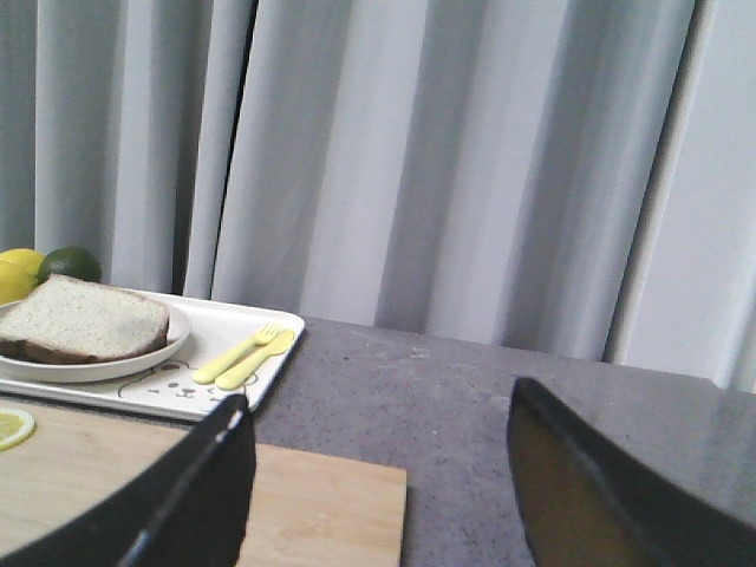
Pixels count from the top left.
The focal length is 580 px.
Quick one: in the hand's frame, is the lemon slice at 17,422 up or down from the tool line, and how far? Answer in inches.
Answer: down: 7.1 in
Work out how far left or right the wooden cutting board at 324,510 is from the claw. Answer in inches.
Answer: left: 1.4 in
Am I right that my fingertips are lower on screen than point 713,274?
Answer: yes
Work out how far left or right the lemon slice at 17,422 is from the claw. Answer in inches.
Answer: left: 10.4 in
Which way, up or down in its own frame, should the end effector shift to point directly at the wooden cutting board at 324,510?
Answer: down
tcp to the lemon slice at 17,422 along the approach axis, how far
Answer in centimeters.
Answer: 26.0 cm
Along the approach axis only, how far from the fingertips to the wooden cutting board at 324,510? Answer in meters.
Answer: 0.196 m
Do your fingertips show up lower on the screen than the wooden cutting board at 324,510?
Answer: no
